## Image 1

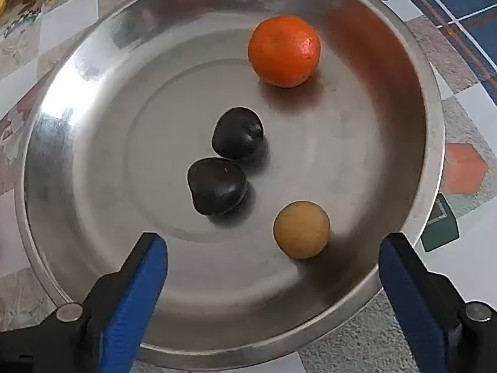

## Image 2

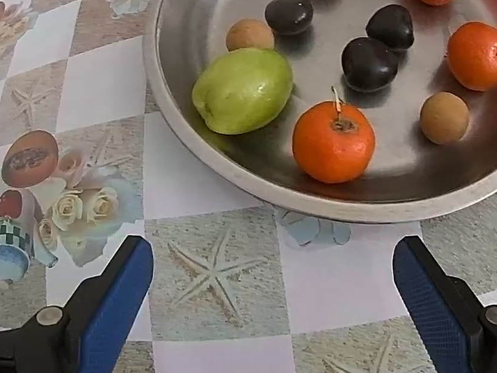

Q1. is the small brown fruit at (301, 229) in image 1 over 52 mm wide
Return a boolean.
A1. false

